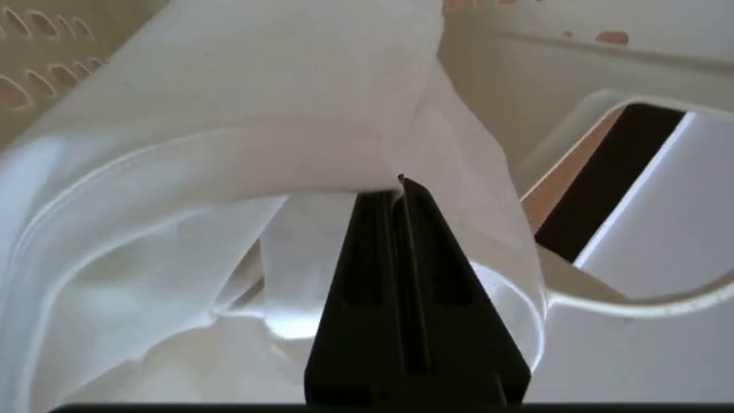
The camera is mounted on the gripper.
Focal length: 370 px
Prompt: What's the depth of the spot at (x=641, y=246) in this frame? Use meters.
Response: 0.568 m

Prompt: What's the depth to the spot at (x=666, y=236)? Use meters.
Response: 0.548 m

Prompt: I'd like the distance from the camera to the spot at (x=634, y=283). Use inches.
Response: 21.8 in

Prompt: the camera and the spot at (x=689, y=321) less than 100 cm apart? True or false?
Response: true

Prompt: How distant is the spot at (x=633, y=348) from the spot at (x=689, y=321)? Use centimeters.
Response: 7.7 cm

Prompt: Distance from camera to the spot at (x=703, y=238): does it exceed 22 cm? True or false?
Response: true

